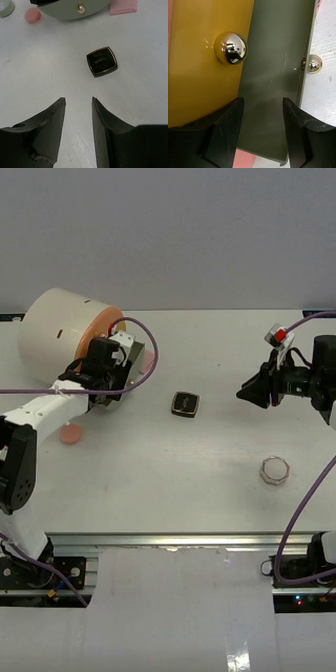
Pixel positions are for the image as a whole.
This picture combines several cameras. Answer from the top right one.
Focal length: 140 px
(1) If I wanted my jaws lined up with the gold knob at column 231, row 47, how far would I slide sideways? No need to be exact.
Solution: 2 cm to the left
